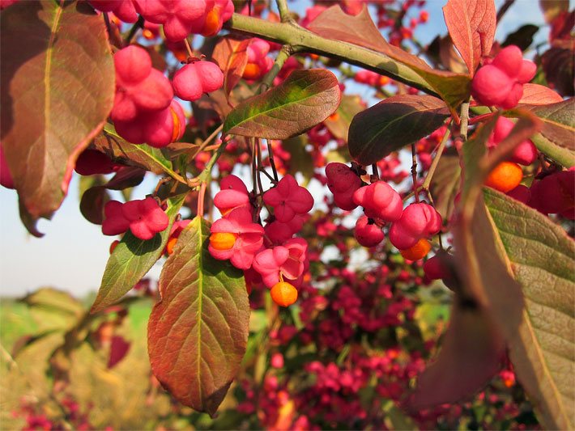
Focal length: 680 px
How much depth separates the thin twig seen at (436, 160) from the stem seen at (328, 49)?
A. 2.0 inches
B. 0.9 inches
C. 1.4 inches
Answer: B.
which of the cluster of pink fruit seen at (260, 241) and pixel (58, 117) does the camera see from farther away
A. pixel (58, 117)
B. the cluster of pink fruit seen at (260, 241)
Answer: B.
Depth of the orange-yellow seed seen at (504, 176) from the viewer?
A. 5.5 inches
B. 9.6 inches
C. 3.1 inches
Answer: A.
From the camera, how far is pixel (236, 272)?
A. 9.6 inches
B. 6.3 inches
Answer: B.
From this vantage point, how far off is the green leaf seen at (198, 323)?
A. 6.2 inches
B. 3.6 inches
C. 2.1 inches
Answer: A.
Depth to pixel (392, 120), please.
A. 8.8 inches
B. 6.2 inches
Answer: B.
